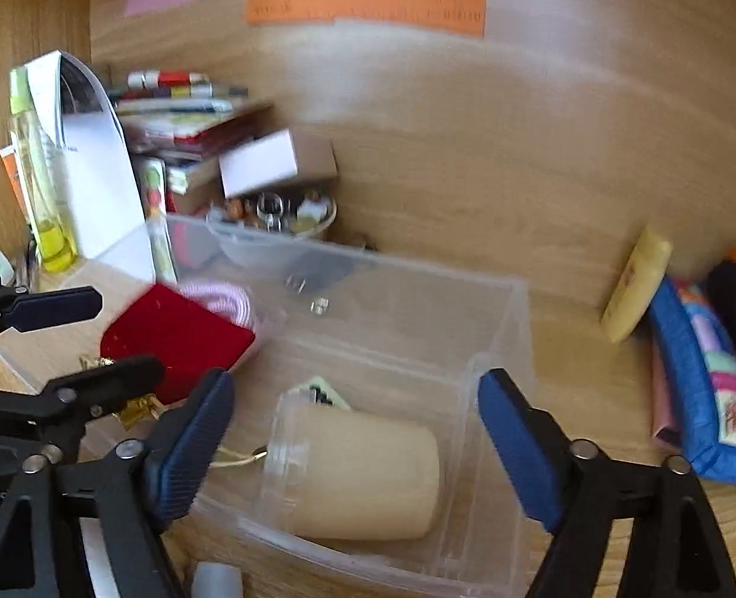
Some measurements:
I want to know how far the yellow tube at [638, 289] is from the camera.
239 millimeters
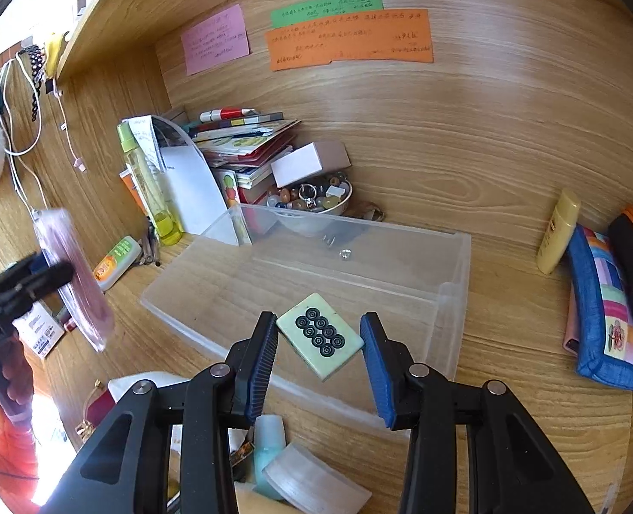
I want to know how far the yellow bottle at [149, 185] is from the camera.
335 millimeters
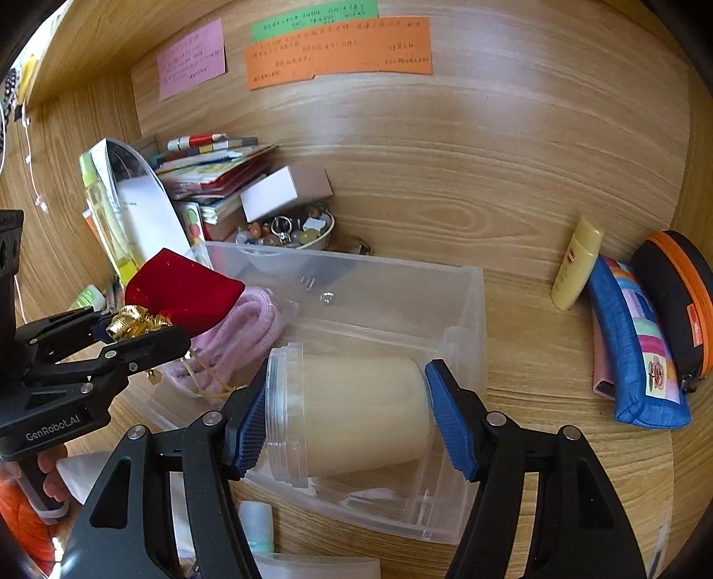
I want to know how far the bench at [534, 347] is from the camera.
210 millimeters
